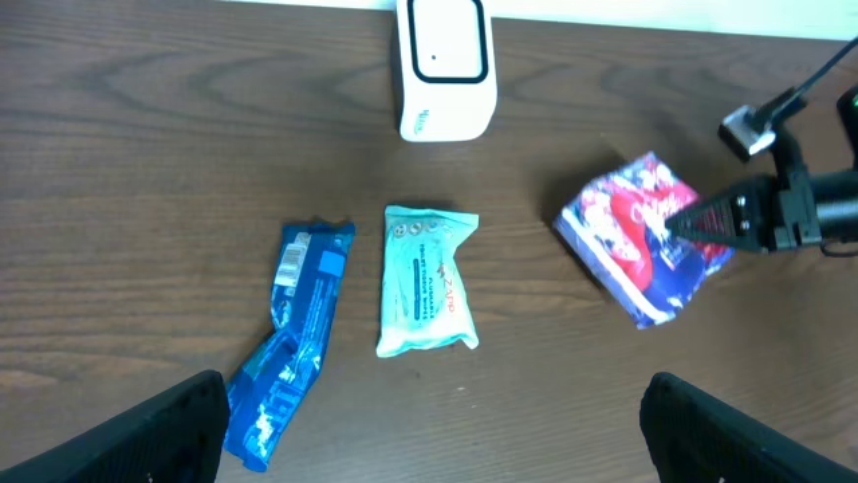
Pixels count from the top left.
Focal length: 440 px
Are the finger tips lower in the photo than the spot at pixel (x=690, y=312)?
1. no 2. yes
2
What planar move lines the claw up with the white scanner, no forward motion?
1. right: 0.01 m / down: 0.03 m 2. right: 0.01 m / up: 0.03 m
2
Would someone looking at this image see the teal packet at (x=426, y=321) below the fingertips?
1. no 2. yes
1
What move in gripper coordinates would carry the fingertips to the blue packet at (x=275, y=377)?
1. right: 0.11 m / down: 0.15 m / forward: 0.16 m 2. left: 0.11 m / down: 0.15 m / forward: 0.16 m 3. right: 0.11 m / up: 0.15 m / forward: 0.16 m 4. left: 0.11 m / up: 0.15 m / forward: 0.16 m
2
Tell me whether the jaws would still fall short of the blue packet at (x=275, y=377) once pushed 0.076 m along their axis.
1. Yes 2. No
1
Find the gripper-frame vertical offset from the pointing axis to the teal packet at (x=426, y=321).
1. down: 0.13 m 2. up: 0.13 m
1
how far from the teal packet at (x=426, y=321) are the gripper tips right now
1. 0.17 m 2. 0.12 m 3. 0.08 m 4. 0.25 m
4
